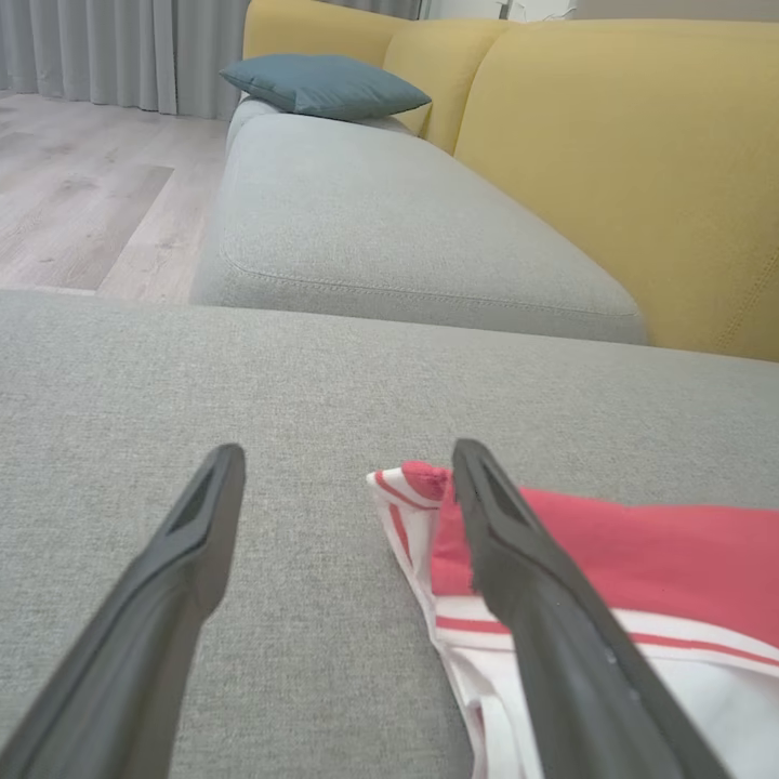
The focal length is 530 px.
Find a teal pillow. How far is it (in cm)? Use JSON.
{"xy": [324, 84], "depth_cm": 146.8}
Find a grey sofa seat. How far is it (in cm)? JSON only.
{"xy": [29, 485], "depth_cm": 21.8}
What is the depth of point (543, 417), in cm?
31.5
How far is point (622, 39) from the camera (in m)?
0.859
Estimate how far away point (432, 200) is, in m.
0.779
